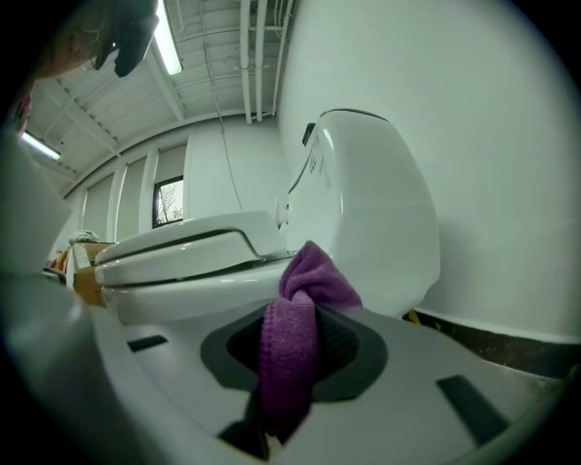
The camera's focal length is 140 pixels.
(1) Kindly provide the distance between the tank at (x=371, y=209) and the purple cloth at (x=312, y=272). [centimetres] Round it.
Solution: About 10 cm
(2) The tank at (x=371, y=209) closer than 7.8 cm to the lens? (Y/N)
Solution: N
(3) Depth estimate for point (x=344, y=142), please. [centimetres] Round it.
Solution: About 16 cm
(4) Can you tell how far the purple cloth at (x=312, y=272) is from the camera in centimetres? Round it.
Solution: About 10 cm
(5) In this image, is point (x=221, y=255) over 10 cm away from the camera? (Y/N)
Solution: Y
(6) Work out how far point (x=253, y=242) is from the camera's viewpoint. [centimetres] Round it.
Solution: About 16 cm
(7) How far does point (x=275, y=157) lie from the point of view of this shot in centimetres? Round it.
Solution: About 191 cm
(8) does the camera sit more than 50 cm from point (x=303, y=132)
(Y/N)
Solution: Y
